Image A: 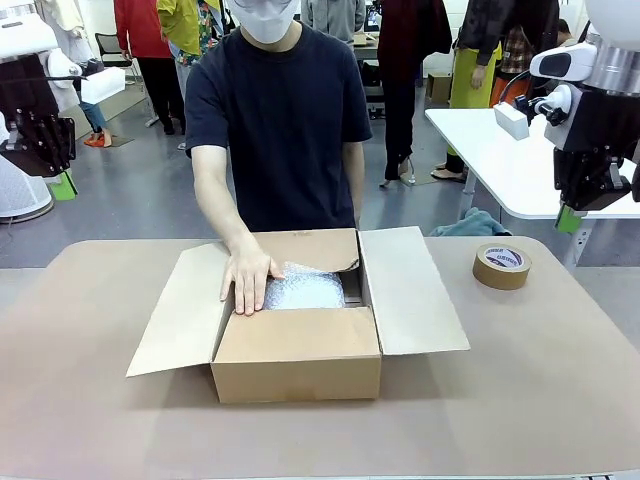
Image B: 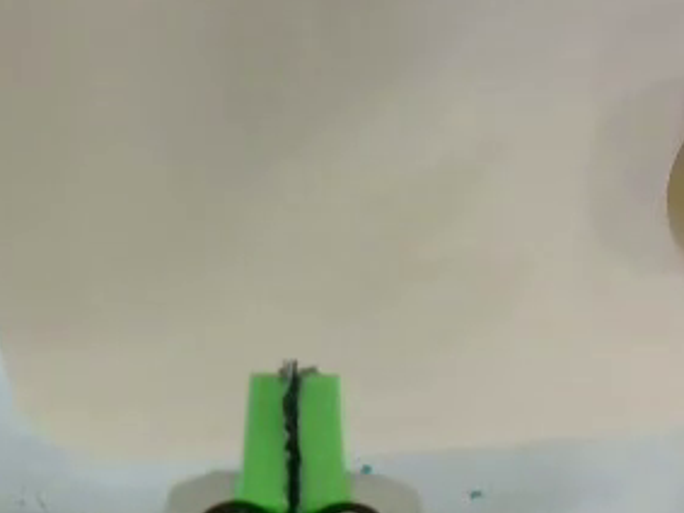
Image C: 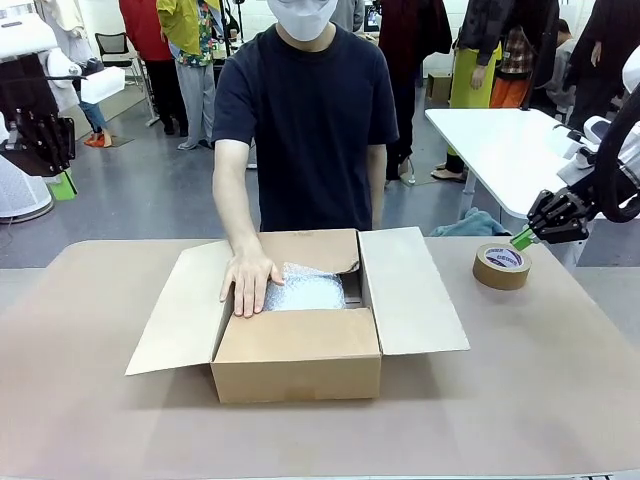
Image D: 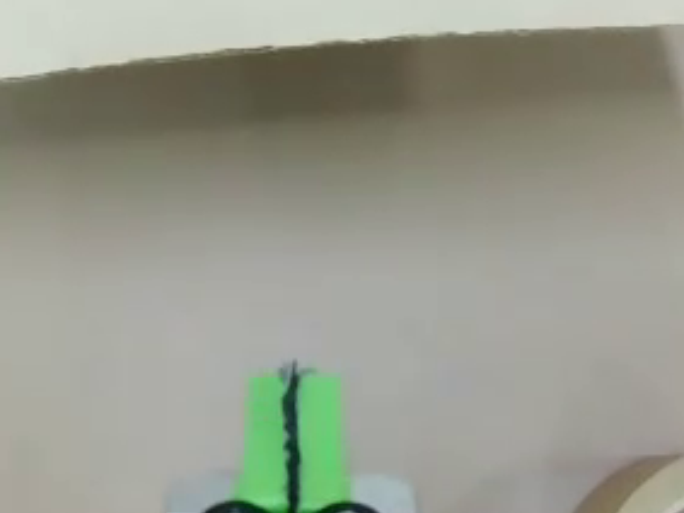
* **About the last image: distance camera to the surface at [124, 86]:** 37.5cm
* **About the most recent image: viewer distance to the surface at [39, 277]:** 35.0cm
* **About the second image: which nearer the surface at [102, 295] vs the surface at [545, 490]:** the surface at [102, 295]
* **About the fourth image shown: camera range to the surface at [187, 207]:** 36.1cm
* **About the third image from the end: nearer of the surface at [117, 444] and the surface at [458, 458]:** the surface at [117, 444]
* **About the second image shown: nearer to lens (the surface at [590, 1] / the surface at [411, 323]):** the surface at [590, 1]
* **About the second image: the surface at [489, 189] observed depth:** 44.6cm
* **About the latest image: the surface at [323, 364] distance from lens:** 34.6cm
